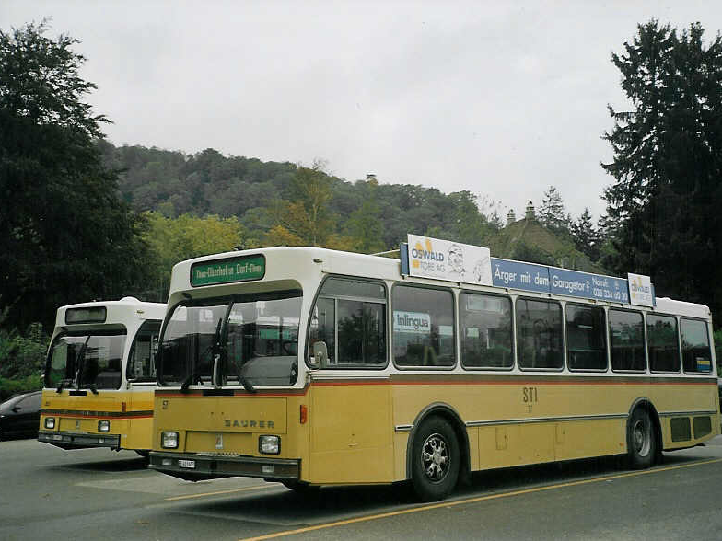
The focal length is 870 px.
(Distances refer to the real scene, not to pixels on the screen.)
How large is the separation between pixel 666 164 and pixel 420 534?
115 ft

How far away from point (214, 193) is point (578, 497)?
6227cm

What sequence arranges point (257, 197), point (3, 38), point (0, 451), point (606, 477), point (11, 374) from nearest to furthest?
point (606, 477)
point (0, 451)
point (11, 374)
point (3, 38)
point (257, 197)

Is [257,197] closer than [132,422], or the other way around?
[132,422]

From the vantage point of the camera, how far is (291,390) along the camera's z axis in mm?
8854

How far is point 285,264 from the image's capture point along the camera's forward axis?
932 centimetres

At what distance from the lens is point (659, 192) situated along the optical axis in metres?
40.6

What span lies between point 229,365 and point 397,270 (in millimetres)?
2275

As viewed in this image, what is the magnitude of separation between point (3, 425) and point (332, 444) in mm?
15413

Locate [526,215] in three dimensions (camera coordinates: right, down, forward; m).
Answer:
(11.97, -3.97, 62.87)

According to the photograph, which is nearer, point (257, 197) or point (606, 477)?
point (606, 477)

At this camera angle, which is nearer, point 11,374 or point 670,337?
point 670,337

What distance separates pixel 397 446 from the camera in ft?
31.9

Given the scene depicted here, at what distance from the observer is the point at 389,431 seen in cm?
965

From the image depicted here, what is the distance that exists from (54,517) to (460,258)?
5705 mm

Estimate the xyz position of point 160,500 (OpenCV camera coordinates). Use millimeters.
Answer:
(-2494, 2861, 10871)

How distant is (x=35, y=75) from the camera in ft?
117

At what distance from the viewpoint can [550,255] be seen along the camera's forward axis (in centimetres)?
5755

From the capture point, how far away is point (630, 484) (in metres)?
11.8

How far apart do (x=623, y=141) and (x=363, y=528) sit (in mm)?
38316

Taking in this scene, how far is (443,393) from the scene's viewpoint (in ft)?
34.3

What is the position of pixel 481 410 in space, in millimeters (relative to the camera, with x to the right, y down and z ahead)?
(1521, 1778, 10996)

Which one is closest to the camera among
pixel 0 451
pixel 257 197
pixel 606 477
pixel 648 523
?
pixel 648 523
